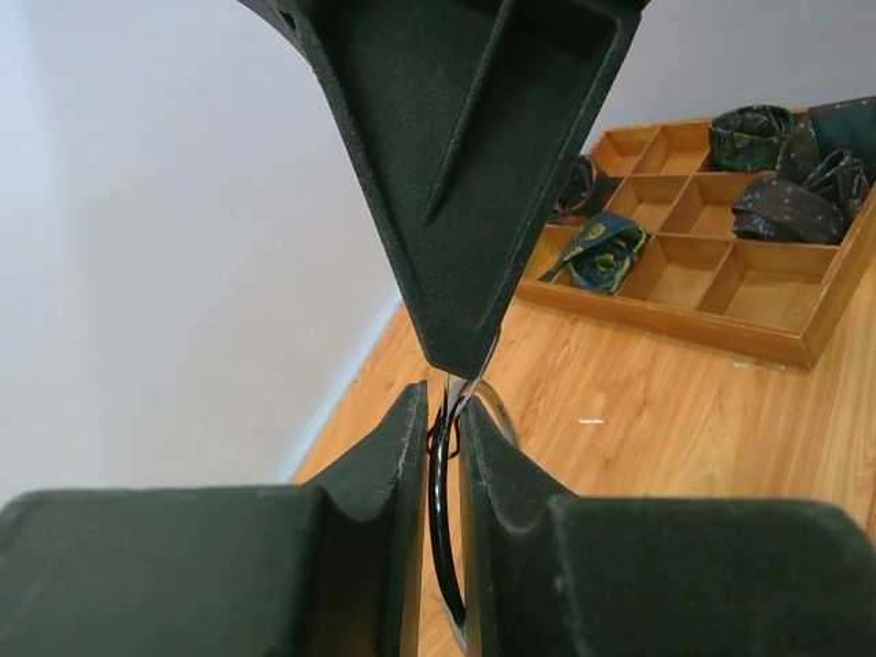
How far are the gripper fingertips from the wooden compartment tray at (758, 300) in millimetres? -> 447 millimetres
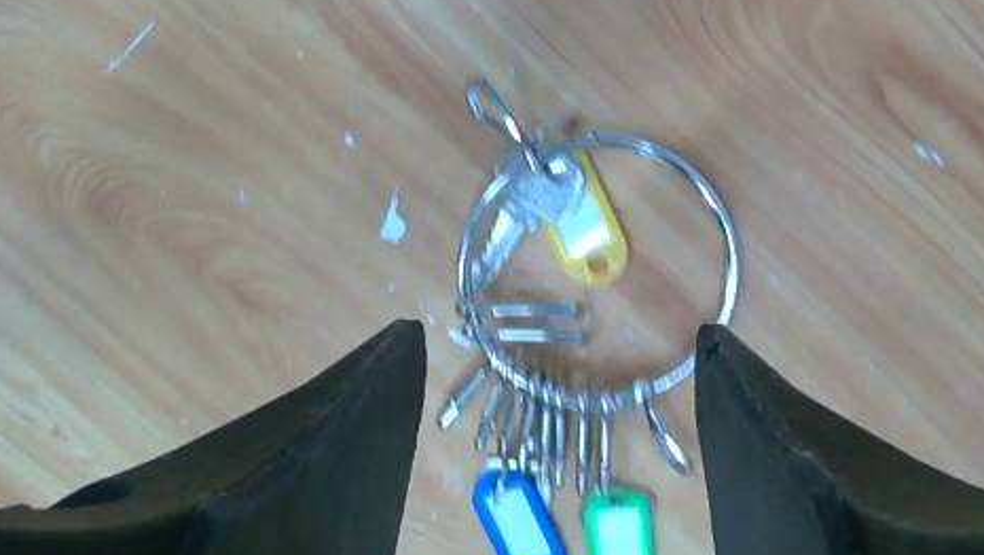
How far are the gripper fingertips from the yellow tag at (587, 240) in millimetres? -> 101 millimetres
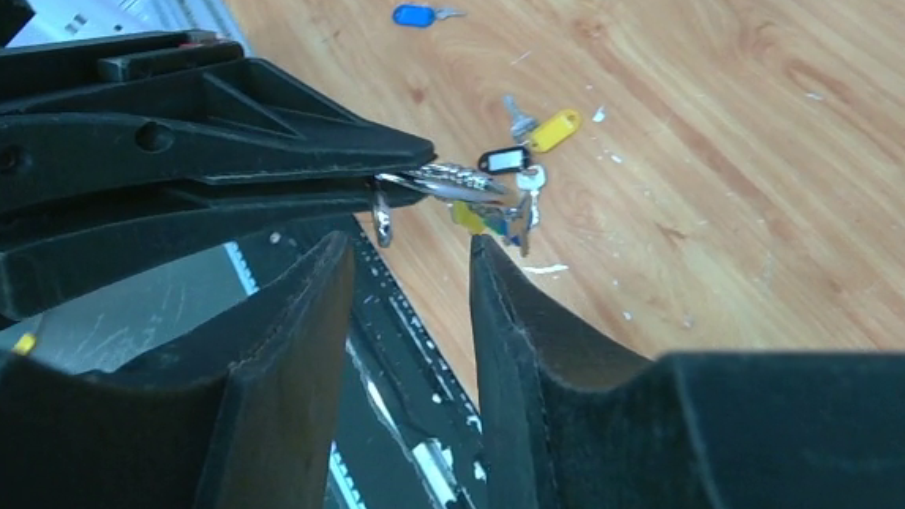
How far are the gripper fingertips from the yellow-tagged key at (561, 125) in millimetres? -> 398 millimetres
